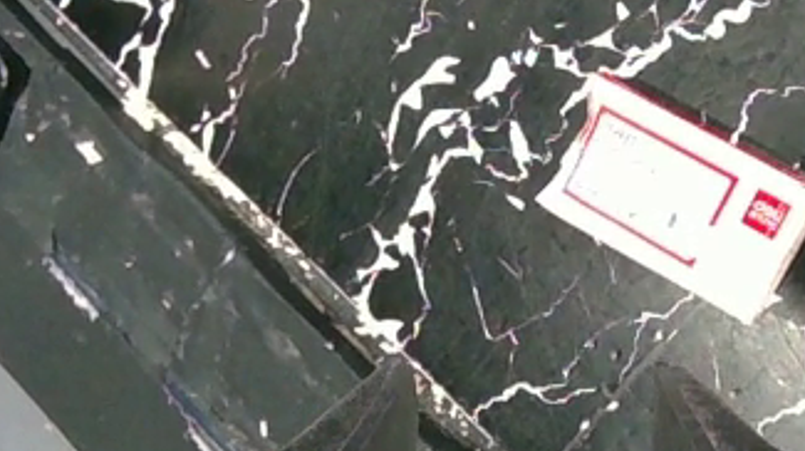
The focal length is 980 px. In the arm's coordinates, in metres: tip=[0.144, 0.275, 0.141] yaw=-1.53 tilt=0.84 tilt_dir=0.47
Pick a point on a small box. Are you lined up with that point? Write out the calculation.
Small box: pixel (657, 187)
Where the gripper would land, going straight down: (720, 287)
Gap right in the picture ≈ -0.017 m
Gap up in the picture ≈ 0.026 m
Picture right, in the arm's axes = (cos(yaw), sin(yaw)) = (cos(-1.53), sin(-1.53)) = (0.041, -0.999)
Picture up, in the arm's axes = (-sin(yaw), cos(yaw)) = (0.999, 0.041)
Move = gap right * picture right + gap up * picture up = -0.017 * (0.041, -0.999) + 0.026 * (0.999, 0.041) = (0.025, 0.018) m
Goal = tip + move = (0.144, 0.275) + (0.025, 0.018) = (0.169, 0.293) m
Length of the move = sqrt(0.025^2 + 0.018^2) = 0.031 m
Lined up (within 0.02 m)? 0.031 >= 0.02, so no
